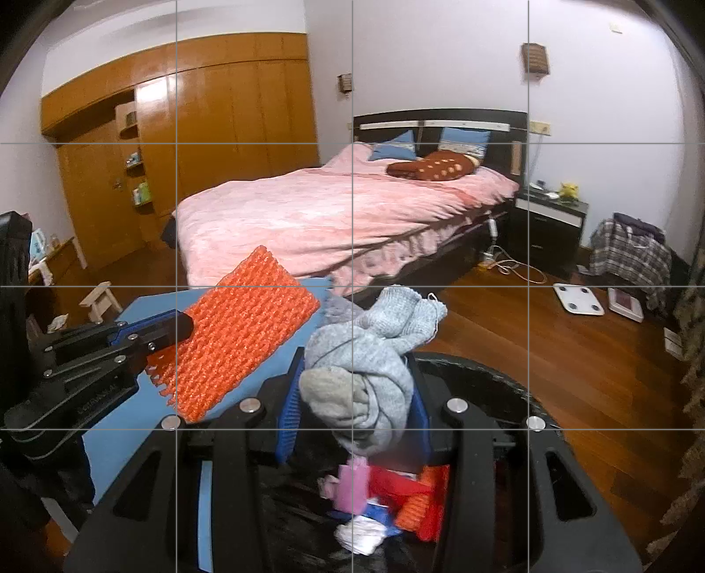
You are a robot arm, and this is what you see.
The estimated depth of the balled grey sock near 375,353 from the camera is 9 centimeters.
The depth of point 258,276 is 18 centimeters.
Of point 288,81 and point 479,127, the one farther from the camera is point 288,81.
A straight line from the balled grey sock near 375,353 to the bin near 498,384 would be 29 centimeters long.
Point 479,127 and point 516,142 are 31 centimeters apart.
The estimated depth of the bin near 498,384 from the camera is 29 centimeters.
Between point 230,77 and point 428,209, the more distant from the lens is point 230,77.
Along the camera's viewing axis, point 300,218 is 92 centimeters out.
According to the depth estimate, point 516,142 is 145 centimeters from the camera.
